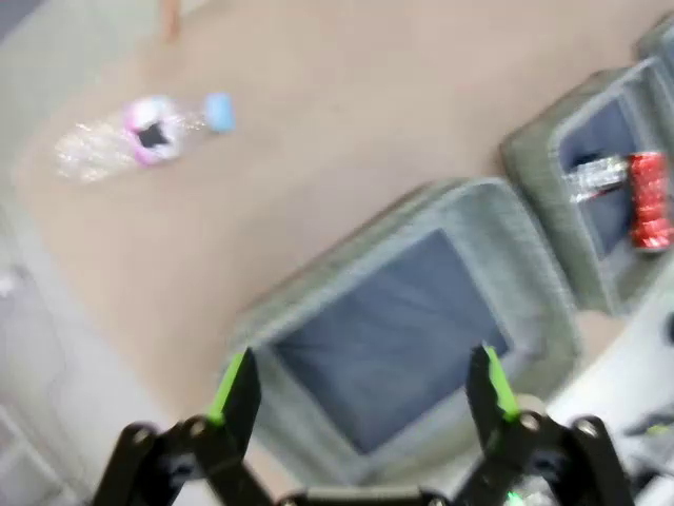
Distance from camera to point (555, 84): does it exceed 28 in? (yes/no)
=> no
Distance from camera to the red can near (649, 197): does it exceed 10 in? (yes/no)
=> yes
Distance from camera to point (441, 439): does it exceed 8.5 in? (yes/no)
=> yes
Distance from camera to point (497, 473): does it exceed 1.6 in? (yes/no)
=> yes
Distance from camera to point (61, 352): does it exceed 30 in? (yes/no)
=> yes
